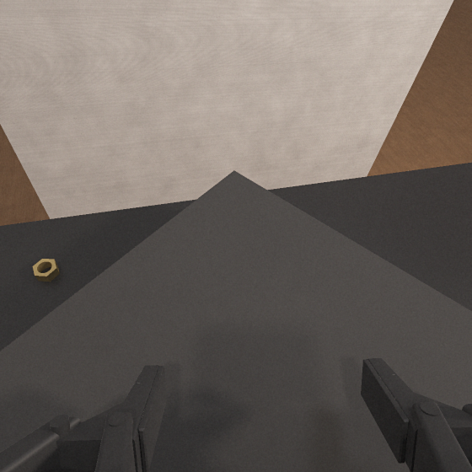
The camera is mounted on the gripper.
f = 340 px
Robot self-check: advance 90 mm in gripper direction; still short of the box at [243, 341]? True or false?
false
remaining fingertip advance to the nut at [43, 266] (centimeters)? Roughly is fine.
About 11 cm along the axis.
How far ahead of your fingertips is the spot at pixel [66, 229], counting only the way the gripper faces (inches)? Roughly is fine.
5 in.
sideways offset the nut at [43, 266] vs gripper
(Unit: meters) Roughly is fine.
Probably 0.13 m to the left.
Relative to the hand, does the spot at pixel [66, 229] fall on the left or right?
Left, judging by the image.
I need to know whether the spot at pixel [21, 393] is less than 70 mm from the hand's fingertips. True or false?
false
